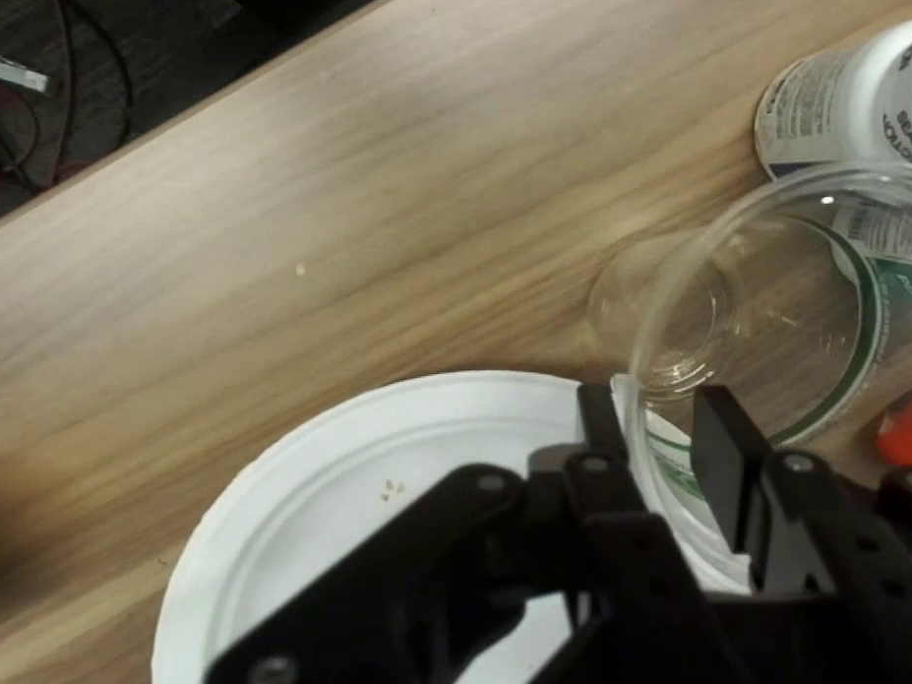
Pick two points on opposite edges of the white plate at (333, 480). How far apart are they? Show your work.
Real size ≈ 14.2 cm
Edges: (161, 611), (531, 374)
Size in pixels = √((531 − 161)² + (611 − 374)²) = 439 px
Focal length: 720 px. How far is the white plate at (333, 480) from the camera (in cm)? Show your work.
Distance = focal length × real size / size in pixels = 720 × 14.2 / 439 = 23.3 cm
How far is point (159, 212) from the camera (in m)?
0.230
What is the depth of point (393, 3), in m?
0.225
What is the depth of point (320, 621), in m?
0.089
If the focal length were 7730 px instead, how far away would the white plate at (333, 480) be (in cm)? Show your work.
Distance = focal length × real size / size in pixels = 7730 × 14.2 / 439 = 250.0 cm
